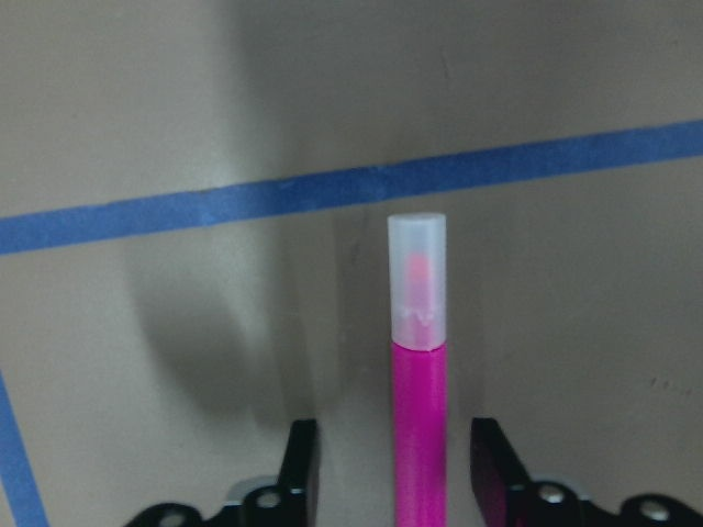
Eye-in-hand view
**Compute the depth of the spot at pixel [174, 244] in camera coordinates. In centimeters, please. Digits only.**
14.3

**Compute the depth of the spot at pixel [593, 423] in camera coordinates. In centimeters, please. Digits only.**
16.3

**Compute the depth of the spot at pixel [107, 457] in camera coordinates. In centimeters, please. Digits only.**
15.6

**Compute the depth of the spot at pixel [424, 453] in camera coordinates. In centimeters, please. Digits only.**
14.7

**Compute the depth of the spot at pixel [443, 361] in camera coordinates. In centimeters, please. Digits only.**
14.7

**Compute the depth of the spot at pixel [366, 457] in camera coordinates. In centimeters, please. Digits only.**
16.1

